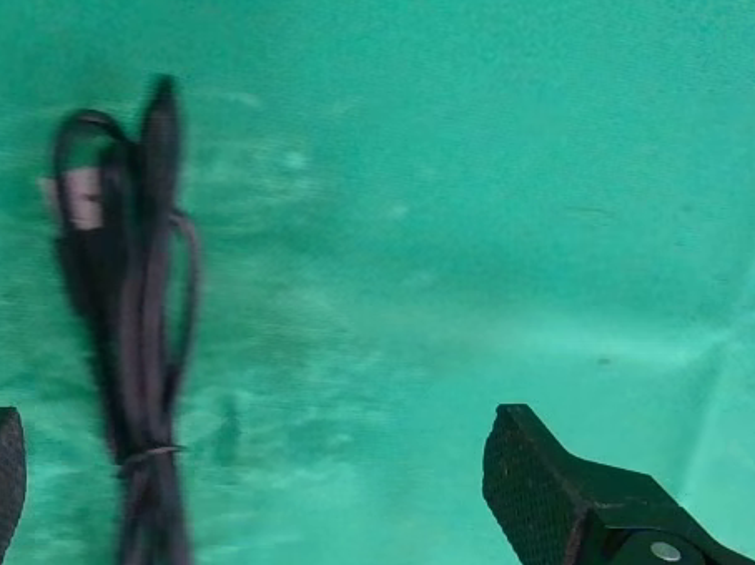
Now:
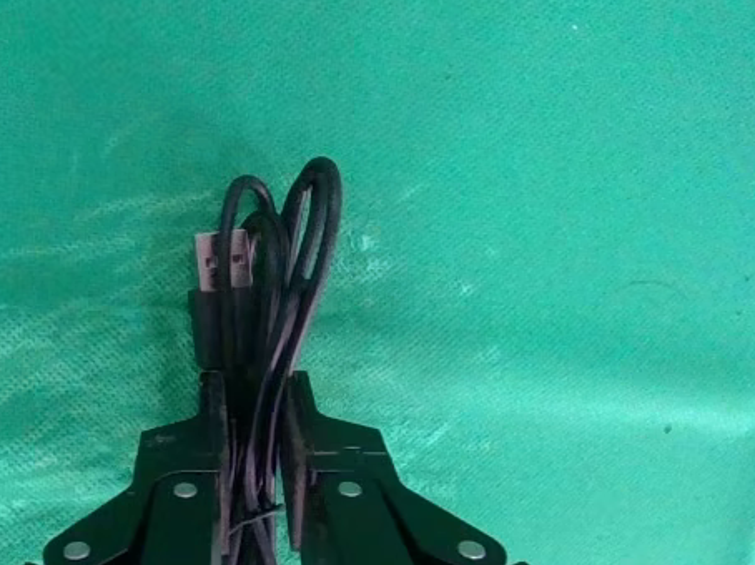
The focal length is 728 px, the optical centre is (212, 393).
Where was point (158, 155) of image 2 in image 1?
[76, 59]
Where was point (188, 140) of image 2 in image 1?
[108, 44]
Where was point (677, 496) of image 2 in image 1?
[612, 428]
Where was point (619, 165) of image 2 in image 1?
[560, 85]
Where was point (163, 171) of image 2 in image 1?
[82, 77]
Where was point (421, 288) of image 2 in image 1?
[353, 208]
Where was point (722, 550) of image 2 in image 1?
hidden
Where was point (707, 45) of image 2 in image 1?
out of view
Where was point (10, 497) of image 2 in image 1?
out of view
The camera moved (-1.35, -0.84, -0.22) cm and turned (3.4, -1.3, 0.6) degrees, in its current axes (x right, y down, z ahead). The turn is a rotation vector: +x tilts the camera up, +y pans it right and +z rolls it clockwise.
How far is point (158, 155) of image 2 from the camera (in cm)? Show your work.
Match in image 1: (76, 59)
Lens distortion: small
Corrected for the turn = (76, 59) rotated by (-3.4, 1.3, -0.6) degrees = (93, 112)
Disparity in x = 93 - 158 = -65 px
Pixels from centre = 93 - 212 = -119 px
Depth = (focal length * move right - pixels from centre * move ahead) / disparity = (728 * (-1.35) - (-119) * (-0.22)) / (-65) = (-982.8 - 26.18) / (-65) = -1008.98 / (-65) = 15.5 cm
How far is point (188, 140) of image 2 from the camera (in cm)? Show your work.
Match in image 1: (108, 44)
Lens distortion: small
Corrected for the turn = (108, 44) rotated by (-3.4, 1.3, -0.6) degrees = (124, 98)
Disparity in x = 124 - 188 = -64 px
Pixels from centre = 124 - 212 = -88 px
Depth = (focal length * move right - pixels from centre * move ahead) / disparity = (728 * (-1.35) - (-88) * (-0.22)) / (-64) = (-982.8 - 19.36) / (-64) = -1002.16 / (-64) = 15.7 cm
